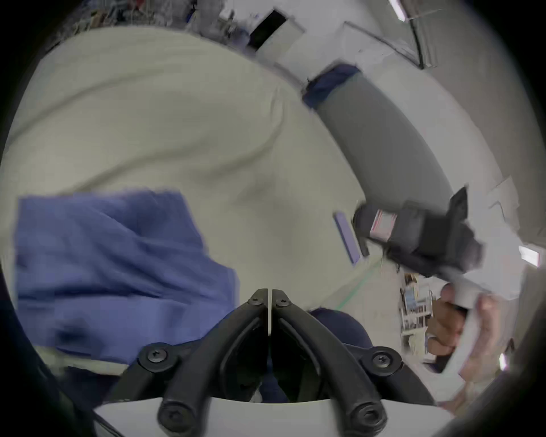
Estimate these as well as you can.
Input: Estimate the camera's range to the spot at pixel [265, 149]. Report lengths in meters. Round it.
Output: 0.36 meters
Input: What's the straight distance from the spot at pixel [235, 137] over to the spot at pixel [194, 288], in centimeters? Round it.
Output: 29 centimeters
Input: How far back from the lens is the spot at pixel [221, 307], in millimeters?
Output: 166 millimeters
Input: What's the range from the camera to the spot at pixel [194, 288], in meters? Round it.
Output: 0.16 meters
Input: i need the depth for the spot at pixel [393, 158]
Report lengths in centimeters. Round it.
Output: 71 centimeters
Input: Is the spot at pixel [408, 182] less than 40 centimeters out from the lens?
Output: No
